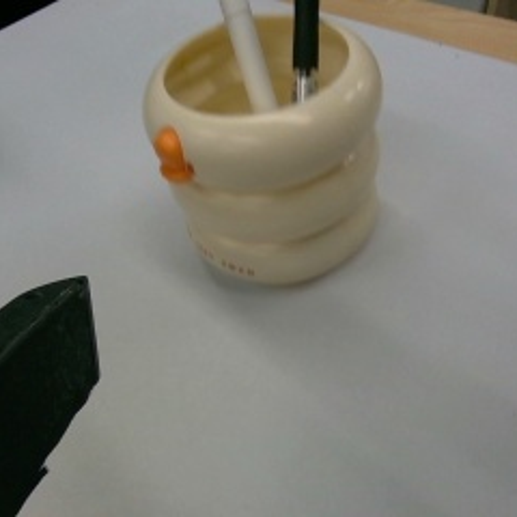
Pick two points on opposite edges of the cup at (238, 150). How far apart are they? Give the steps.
Actual size ≈ 9.5 cm
Edges: (156, 150), (378, 150)
Size in pixels = 378 - 156 = 222 px
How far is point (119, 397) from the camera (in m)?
0.21
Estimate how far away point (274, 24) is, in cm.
21.8
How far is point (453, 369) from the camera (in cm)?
20.4
